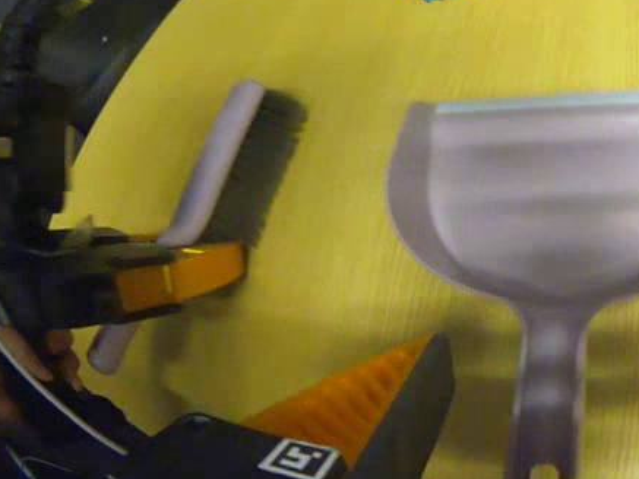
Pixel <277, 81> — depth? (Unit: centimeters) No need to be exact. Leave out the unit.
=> 39
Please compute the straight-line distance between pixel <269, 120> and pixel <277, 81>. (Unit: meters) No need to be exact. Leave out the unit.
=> 0.05
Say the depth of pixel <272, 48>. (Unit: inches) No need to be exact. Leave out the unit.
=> 16
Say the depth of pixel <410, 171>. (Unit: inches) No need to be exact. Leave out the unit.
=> 10
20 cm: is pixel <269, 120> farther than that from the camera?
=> Yes.
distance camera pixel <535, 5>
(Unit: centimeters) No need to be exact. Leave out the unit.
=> 27
